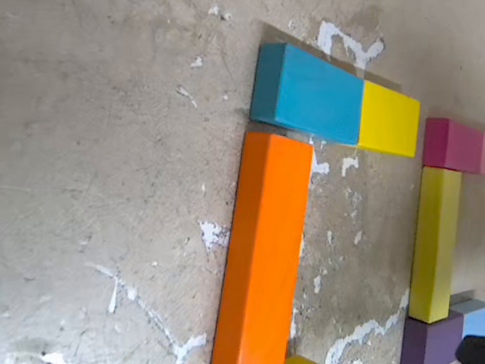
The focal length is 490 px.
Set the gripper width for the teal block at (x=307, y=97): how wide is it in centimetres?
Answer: ~3.0 cm
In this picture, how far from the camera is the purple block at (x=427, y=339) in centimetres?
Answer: ~29.9 cm
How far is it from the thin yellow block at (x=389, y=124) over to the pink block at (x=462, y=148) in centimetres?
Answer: ~9.9 cm
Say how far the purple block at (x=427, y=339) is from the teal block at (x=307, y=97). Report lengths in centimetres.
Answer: ~18.6 cm
